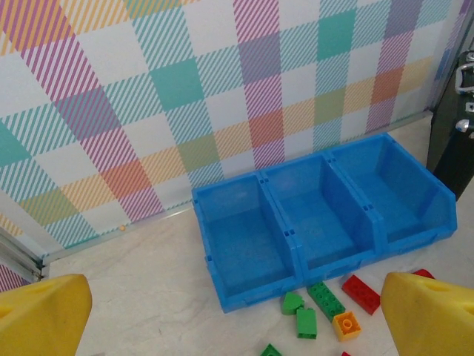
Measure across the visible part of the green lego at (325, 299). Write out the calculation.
Actual size ≈ 3.4 cm
Edge pixels: (318, 305), (333, 294)
Size in pixels = √((333 − 318)² + (305 − 294)²) = 19 px
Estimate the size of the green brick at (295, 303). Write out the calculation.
Actual size ≈ 3.8 cm
Edge pixels: (282, 303), (304, 303)
Size in pixels = 304 − 282 = 22 px
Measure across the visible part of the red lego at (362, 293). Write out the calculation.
Actual size ≈ 3.3 cm
Edge pixels: (356, 301), (368, 287)
Size in pixels = √((368 − 356)² + (301 − 287)²) = 18 px
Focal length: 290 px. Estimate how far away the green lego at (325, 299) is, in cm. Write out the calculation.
Depth = focal length × actual size / size in pixels = 290 × 3.4 / 19 = 51.9 cm
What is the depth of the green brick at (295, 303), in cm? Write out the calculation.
Depth = focal length × actual size / size in pixels = 290 × 3.8 / 22 = 50.1 cm
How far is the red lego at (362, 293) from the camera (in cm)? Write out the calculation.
Depth = focal length × actual size / size in pixels = 290 × 3.3 / 18 = 53.2 cm
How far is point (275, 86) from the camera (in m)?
0.644
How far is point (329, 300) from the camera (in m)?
0.517
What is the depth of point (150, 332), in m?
0.542
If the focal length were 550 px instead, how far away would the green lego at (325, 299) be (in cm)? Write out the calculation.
Depth = focal length × actual size / size in pixels = 550 × 3.4 / 19 = 98.4 cm
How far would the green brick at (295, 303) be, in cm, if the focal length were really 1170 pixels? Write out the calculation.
Depth = focal length × actual size / size in pixels = 1170 × 3.8 / 22 = 202.1 cm
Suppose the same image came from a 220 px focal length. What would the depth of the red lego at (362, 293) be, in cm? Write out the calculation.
Depth = focal length × actual size / size in pixels = 220 × 3.3 / 18 = 40.3 cm
